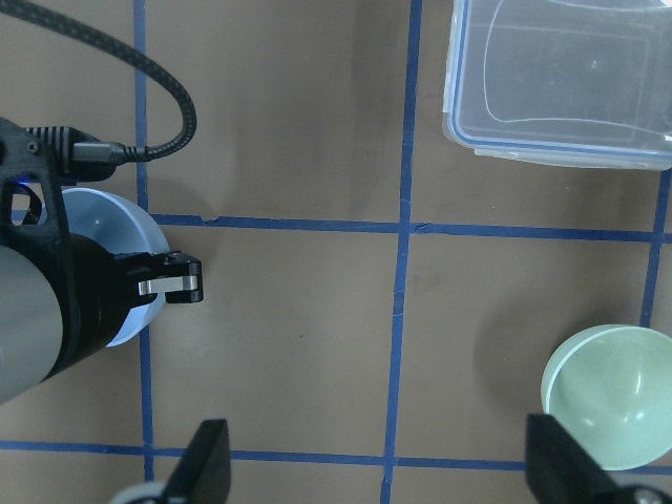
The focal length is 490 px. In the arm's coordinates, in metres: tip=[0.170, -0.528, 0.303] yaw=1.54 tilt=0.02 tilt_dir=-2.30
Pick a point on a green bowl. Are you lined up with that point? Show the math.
Green bowl: pixel (607, 377)
Where the gripper would land: (355, 280)
Error right in the picture ≈ 0.244 m
Error up in the picture ≈ -0.102 m
Picture right, in the arm's axes = (cos(yaw), sin(yaw)) = (cos(1.54), sin(1.54)) = (0.031, 1.000)
Picture up, in the arm's axes = (-sin(yaw), cos(yaw)) = (-1.000, 0.031)
Move = error right × picture right + error up × picture up = 0.244 × (0.031, 1.000) + (-0.102) × (-1.000, 0.031) = (0.110, 0.241) m
Target = tip + move = (0.170, -0.528) + (0.110, 0.241) = (0.280, -0.287) m
Length of the move = √(0.110² + 0.241²) = 0.265 m
Lined up (within 0.02 m)? 0.265 ≥ 0.02, so no
